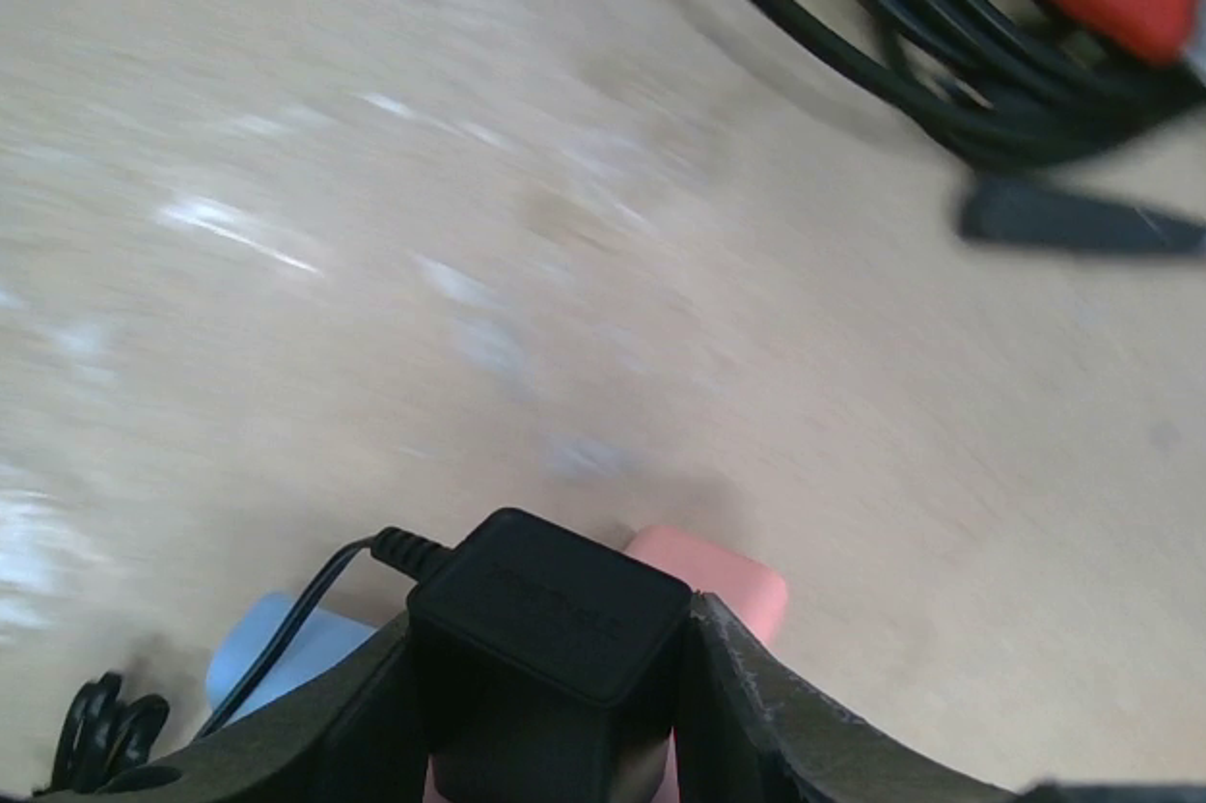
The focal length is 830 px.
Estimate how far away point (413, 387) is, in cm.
20.4
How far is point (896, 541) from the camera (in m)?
0.245
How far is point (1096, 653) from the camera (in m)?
0.271
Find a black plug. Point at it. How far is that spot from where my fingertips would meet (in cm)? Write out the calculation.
Where the fingertips would meet: pixel (568, 607), depth ≈ 14.8 cm
Black plug: pixel (550, 666), depth ≈ 10.9 cm
Ahead = object depth − fingertip depth = 10.9 − 14.8 = -3.9 cm
Right of the fingertips ≈ 0.0 cm
Down from the fingertips ≈ 0.2 cm
Straight-line distance = √(ahead² + right² + down²) = √((-3.9)² + 0.0² + 0.2²) = 3.9 cm
